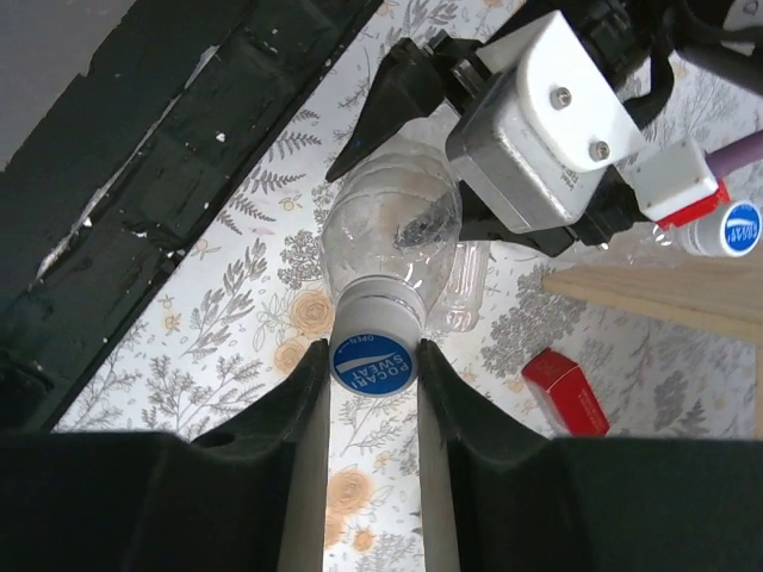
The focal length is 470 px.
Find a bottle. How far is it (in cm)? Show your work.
Location: (394, 223)
Endpoints: (321, 245), (443, 286)
Size in pixels = √((443 − 321)² + (286 − 245)²) = 129 px
Real size ≈ 5.2 cm
Distance from the camera = focal length × real size ÷ size in pixels = 470 × 5.2 ÷ 129 = 18.9 cm
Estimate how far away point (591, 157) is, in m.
0.134
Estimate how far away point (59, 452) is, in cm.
3.4
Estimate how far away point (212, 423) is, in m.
0.381
